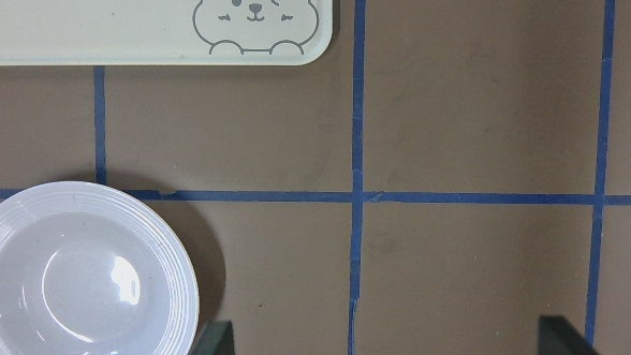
**sideways move needed to align with the plate at pixel [99, 286]? Reply in plain English.**
The arm's lateral step to align the jaws with the plate at pixel [99, 286] is 25.1 centimeters to the left.

**Along the gripper's pointing direction, how far is the fingertip plane from the plate at pixel [99, 286]? Reply in plain English.**
Depth-wise, along the approach, the plate at pixel [99, 286] lies in front of the fingers by 31.0 centimeters.

